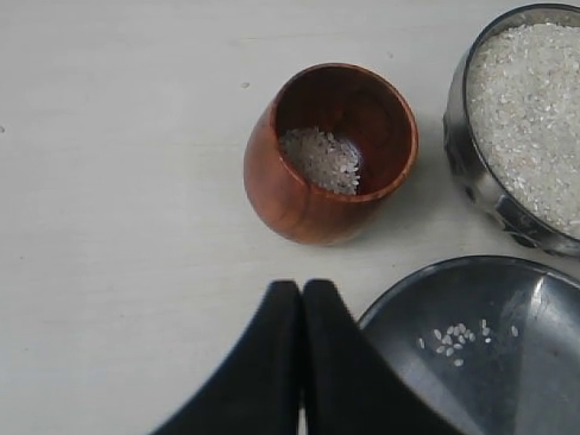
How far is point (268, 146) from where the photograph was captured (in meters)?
0.241

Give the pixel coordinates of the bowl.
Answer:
(458, 147)

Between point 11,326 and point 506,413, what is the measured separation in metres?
0.240

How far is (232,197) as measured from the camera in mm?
308

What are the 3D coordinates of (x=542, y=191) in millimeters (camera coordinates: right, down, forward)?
(120, -12, 278)

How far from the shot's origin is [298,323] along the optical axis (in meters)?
0.098

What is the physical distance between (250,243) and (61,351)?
0.325 feet

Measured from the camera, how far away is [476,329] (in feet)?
1.022

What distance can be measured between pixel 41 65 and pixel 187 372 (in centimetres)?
17.6

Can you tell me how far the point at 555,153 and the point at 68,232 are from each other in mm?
241

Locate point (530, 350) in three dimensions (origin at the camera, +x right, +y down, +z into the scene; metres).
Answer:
(0.126, 0.069, 0.315)

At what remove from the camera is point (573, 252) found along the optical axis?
27.8cm

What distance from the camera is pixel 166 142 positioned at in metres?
0.310

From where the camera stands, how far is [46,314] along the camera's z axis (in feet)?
0.894

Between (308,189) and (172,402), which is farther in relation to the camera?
(172,402)

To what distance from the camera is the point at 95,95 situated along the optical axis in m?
0.309

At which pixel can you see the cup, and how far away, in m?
[271,183], 0.246 m

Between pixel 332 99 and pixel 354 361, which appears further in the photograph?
pixel 332 99

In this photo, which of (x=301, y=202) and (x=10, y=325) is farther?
(x=10, y=325)
